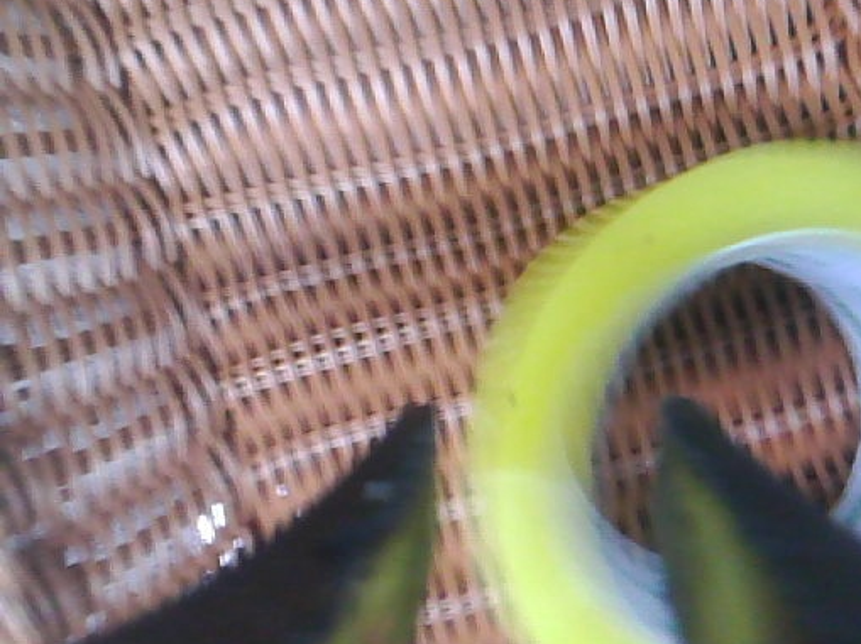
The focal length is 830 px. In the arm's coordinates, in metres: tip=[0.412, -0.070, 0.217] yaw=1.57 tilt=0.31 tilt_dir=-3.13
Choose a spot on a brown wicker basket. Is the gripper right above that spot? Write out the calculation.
Brown wicker basket: pixel (301, 120)
Going straight down, the gripper lands at: (536, 442)
Offset right in the picture ~ -0.056 m
Offset up in the picture ~ 0.062 m
Picture right, in the arm's axes = (cos(yaw), sin(yaw)) = (cos(1.57), sin(1.57)) = (0.001, 1.000)
Picture up, in the arm's axes = (-sin(yaw), cos(yaw)) = (-1.000, 0.001)
Move = offset right * picture right + offset up * picture up = -0.056 * (0.001, 1.000) + 0.062 * (-1.000, 0.001) = (-0.062, -0.056) m
New position = tip + move = (0.412, -0.070) + (-0.062, -0.056) = (0.350, -0.126) m
Length of the move = sqrt((-0.062)**2 + (-0.056)**2) = 0.084 m
Lined up (within 0.02 m)? 0.084 >= 0.02, so no
